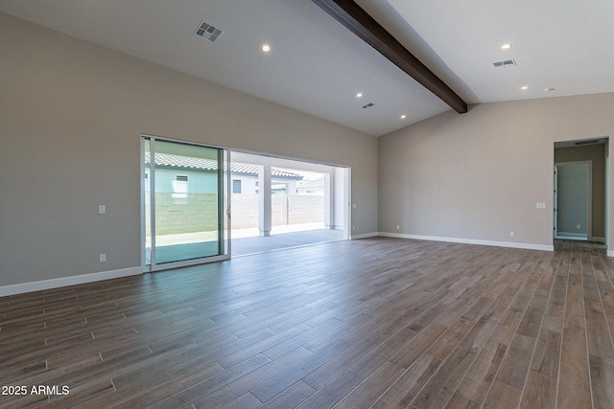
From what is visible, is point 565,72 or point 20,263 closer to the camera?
point 20,263

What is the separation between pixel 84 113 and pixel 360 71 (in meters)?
4.56

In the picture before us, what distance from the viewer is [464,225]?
7.56m

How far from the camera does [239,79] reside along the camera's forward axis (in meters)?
5.07

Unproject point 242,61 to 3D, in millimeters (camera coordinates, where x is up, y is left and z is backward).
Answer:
(2353, 1066, -4570)

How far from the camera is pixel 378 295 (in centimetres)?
337

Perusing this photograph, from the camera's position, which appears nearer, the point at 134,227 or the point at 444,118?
the point at 134,227

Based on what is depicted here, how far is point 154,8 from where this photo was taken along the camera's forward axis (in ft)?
11.1

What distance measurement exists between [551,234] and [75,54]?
9.64 m

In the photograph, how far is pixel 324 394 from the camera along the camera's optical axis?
1.65 m

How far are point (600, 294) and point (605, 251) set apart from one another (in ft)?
14.1

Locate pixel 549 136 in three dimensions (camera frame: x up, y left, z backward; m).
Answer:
(1.57, -5.59, -6.41)

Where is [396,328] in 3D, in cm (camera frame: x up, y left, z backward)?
(-112, -81, -251)

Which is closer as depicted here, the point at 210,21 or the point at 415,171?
the point at 210,21

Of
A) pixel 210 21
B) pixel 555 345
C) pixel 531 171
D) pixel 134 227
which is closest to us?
pixel 555 345

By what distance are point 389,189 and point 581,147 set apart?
5.49 meters

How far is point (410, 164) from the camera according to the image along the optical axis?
8.55 m

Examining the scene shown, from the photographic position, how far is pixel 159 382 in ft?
5.76

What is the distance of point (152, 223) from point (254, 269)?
1.86 metres

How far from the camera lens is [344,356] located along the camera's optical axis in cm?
205

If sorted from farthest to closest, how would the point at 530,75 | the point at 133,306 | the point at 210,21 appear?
1. the point at 530,75
2. the point at 210,21
3. the point at 133,306

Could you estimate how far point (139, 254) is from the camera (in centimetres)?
444

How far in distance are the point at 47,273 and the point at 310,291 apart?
3465 mm
